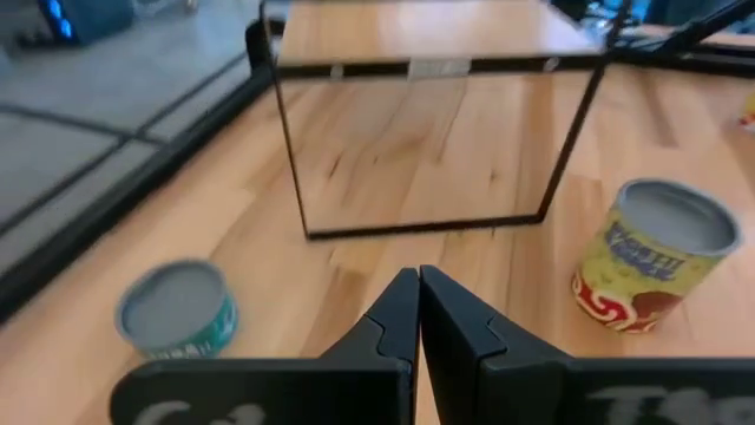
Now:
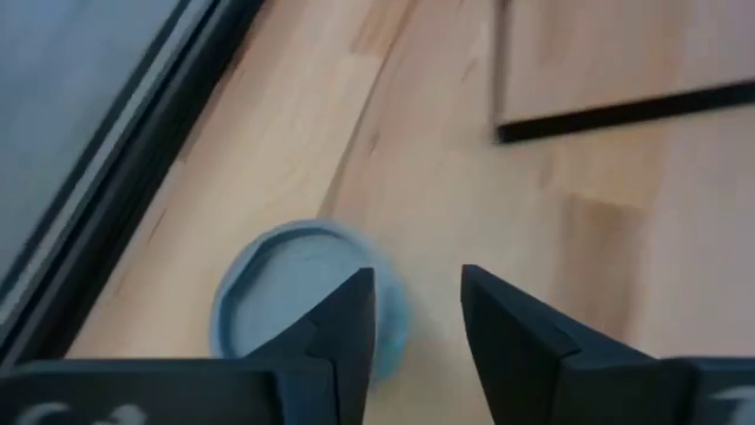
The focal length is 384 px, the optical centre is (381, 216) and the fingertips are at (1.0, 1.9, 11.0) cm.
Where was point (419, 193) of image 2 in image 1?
[260, 262]
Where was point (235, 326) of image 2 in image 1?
[131, 316]
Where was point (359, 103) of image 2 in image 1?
[238, 214]
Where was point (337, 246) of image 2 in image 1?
[207, 279]
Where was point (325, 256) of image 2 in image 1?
[197, 285]
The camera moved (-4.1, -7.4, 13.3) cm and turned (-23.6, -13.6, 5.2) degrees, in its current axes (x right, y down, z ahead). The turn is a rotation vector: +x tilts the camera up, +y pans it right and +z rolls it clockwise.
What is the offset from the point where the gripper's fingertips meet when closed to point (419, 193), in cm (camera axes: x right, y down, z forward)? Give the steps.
Match in image 1: (260, 262)
Lens distortion: small
With the camera's turn undone = (260, 262) rotated by (23.6, 13.6, -5.2) degrees = (351, 108)
Parallax in y = 108 - 193 = -85 px
Pixels from centre = 108 - 216 = -108 px
Depth = (focal length * move down - pixels from centre * move ahead) / parallax = (384 * (-7.4) - (-108) * 13.3) / (-85) = (-2841.6 - (-1436.4)) / (-85) = -1405.2 / (-85) = 16.5 cm
Right of the camera = (x - centre x) * depth / focal length = (419 - 381) * 16.5 / 384 = 1.6 cm
Down from the camera = (y - centre y) * depth / focal length = (193 - 216) * 16.5 / 384 = -1.0 cm
From the fingertips = (right, down, depth) - fingertips = (1.6, -1.0, 16.5) - (1.0, 1.9, 11.0) = (0.6, -2.9, 5.5) cm
Between the fingers? no
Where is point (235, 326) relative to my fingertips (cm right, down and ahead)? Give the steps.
Match in image 1: (131, 316)
Lens distortion: small
With the camera's turn undone = (131, 316) rotated by (23.6, 13.6, -5.2) degrees = (252, 168)
Parallax in y = 168 - 326 = -158 px
Pixels from centre = 168 - 216 = -48 px
Depth = (focal length * move down - pixels from centre * move ahead) / parallax = (384 * (-7.4) - (-48) * 13.3) / (-158) = (-2841.6 - (-638.4)) / (-158) = -2203.2 / (-158) = 13.9 cm
Right of the camera = (x - centre x) * depth / focal length = (235 - 381) * 13.9 / 384 = -5.3 cm
Down from the camera = (y - centre y) * depth / focal length = (326 - 216) * 13.9 / 384 = 4.0 cm
From the fingertips = (right, down, depth) - fingertips = (-5.3, 4.0, 13.9) - (1.0, 1.9, 11.0) = (-6.3, 2.1, 2.9) cm
Between the fingers? no
